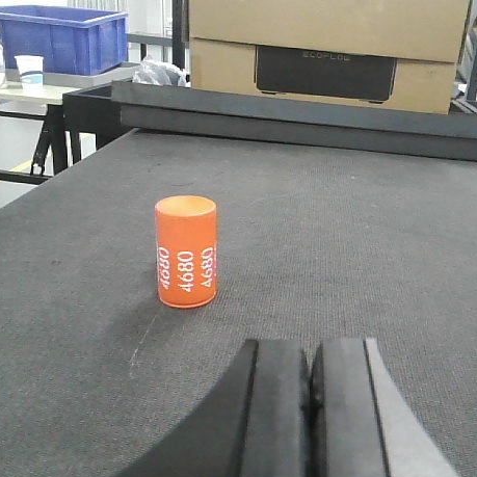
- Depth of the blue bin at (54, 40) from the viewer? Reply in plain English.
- The blue bin at (54, 40) appears at a camera distance of 1422 mm.
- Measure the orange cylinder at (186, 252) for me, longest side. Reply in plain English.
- The estimated length of the orange cylinder at (186, 252) is 89 mm.
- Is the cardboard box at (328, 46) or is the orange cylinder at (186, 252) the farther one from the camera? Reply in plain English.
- Comparing the orange cylinder at (186, 252) and the cardboard box at (328, 46), the more distant object is the cardboard box.
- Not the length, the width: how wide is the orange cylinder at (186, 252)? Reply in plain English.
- Edge to edge, the orange cylinder at (186, 252) spans 45 mm.
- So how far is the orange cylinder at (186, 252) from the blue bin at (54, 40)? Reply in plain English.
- In the real scene, the orange cylinder at (186, 252) and the blue bin at (54, 40) are separated by 1305 mm, point to point.
